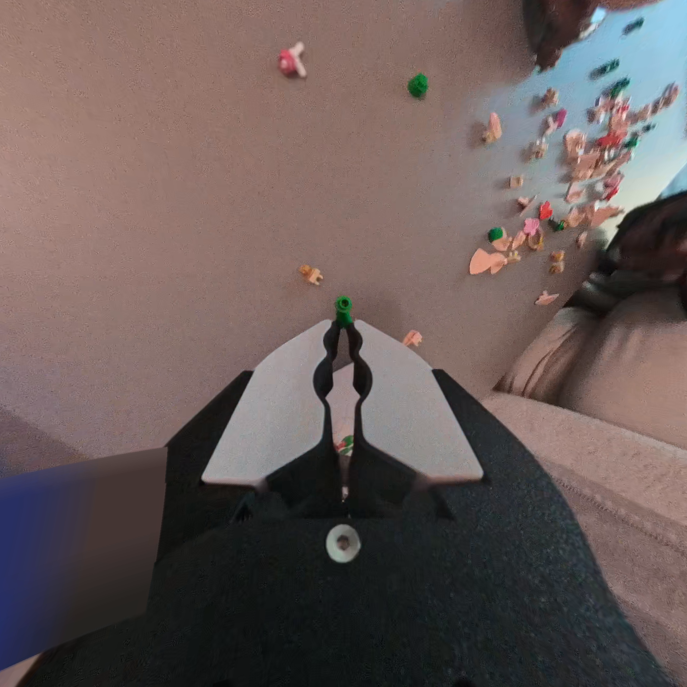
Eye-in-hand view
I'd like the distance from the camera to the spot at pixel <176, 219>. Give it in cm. 13.6 cm
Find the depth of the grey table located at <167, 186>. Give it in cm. 13.2 cm
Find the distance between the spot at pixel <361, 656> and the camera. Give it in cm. 3.8 cm
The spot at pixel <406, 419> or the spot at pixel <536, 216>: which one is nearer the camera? the spot at pixel <406, 419>
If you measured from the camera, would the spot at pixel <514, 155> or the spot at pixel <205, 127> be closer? the spot at pixel <205, 127>
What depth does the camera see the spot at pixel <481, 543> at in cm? 4.9 cm
